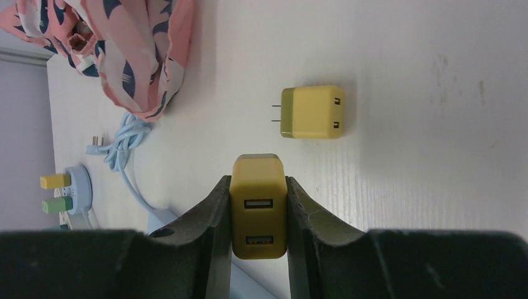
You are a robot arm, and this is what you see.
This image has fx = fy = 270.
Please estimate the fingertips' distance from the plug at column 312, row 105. My estimate: 8.1 centimetres.
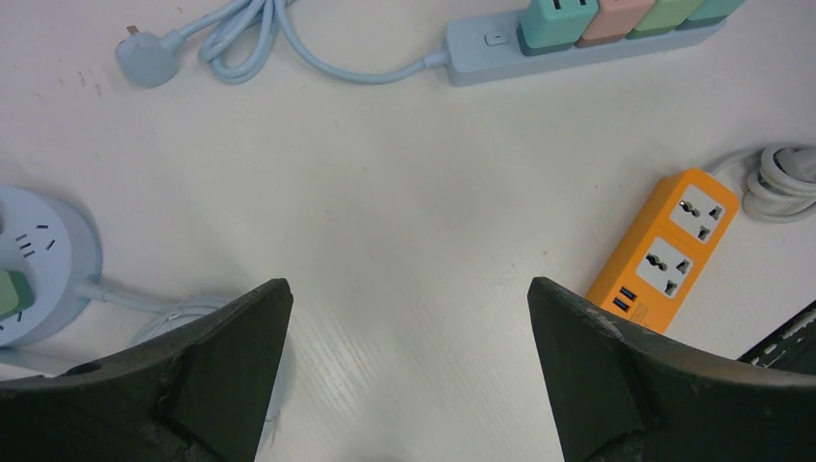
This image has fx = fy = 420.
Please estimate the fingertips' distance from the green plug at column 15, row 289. My estimate: 27.0 centimetres.
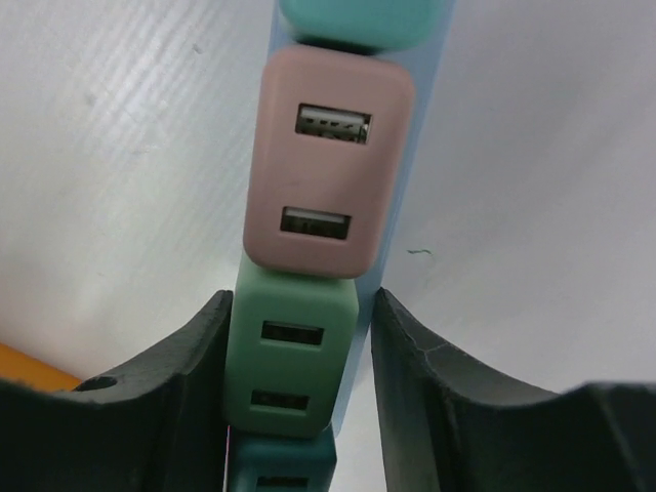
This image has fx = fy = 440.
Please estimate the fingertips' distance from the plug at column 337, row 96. My estimate: 8.6 centimetres.
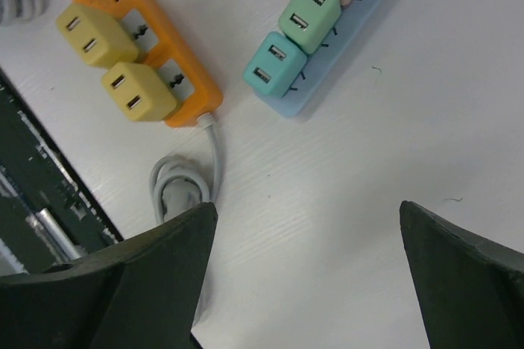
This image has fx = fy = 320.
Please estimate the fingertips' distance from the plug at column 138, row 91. My estimate: 16.0 centimetres.
